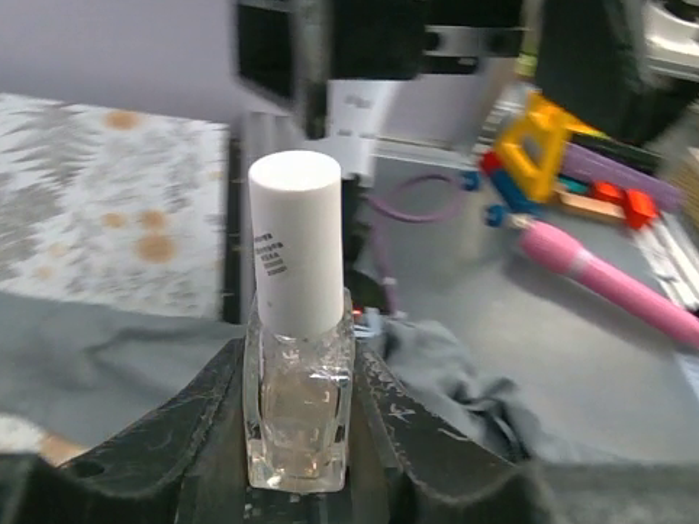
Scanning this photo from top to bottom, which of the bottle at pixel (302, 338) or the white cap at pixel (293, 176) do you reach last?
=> The bottle
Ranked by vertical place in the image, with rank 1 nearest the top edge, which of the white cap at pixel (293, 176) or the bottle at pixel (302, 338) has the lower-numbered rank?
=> The white cap
